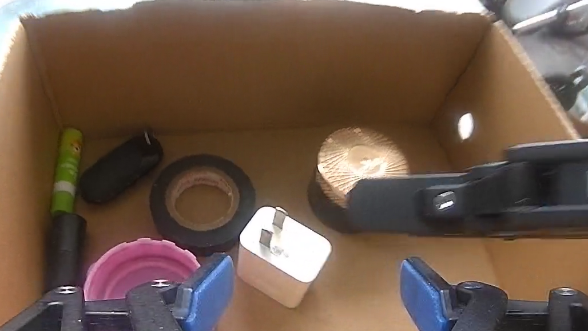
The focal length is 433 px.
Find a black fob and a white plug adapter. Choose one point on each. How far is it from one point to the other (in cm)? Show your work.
Black fob: pixel (121, 167), depth ~ 25.6 cm
White plug adapter: pixel (283, 264), depth ~ 19.9 cm
Gap across the image ~ 11.8 cm
Depth gap = 25.6 - 19.9 = 5.7 cm
Distance = sqrt(gap across the image**2 + depth gap**2) = sqrt(11.8**2 + 5.7**2) = 13.1 cm
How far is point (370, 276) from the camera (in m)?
0.255
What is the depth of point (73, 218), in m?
0.221
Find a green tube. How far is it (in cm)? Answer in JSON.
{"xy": [68, 170], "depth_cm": 23.8}
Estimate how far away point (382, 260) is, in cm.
26.3
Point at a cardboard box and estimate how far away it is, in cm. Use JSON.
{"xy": [247, 54], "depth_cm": 26.0}
